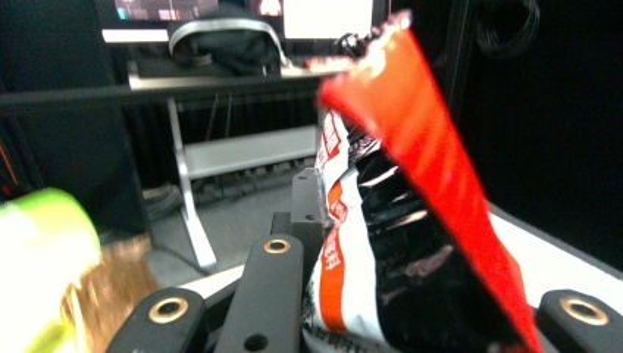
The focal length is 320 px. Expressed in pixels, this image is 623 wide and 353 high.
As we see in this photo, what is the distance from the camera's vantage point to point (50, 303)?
11.0 cm

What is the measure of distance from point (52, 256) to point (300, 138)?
163.6 centimetres

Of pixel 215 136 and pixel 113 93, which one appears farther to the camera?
pixel 215 136

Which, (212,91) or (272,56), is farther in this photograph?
(272,56)

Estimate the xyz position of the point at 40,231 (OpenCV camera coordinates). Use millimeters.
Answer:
(-105, 21, 123)

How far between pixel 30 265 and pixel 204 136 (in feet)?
5.327

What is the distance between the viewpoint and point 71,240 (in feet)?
0.427

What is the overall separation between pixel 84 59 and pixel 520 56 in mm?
1475

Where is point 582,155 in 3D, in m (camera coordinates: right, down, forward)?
(0.857, -0.068, 1.000)

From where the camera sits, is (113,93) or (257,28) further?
(257,28)

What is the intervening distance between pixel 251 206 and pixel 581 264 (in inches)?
59.63

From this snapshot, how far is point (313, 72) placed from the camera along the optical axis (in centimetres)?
107.4

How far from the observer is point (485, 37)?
1.226 m

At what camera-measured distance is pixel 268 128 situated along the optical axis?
176.0 centimetres

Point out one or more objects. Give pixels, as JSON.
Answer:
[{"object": "red-and-black snack bag", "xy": [412, 243]}]

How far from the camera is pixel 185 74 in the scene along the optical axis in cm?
95.7

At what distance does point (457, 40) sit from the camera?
1.212 meters

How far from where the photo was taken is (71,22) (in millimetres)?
975
